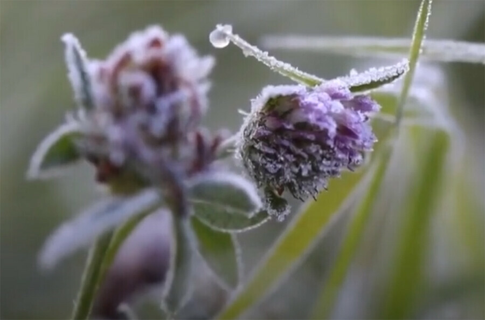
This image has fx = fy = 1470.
- How wide do my fingers need to spread to hold the green leaf at pixel <416, 231>?
- 5 millimeters
- Check the length of the frozen plant stem at pixel <261, 55>.
- 18 millimeters
- If you stretched a string from the green leaf at pixel <416, 231> straight to the flower stem at pixel <118, 243>, how long would it be?
- 82 millimeters
- The green leaf at pixel <416, 231> and the frost-covered bud at pixel <149, 108>: which one is nearer to the camera?
- the frost-covered bud
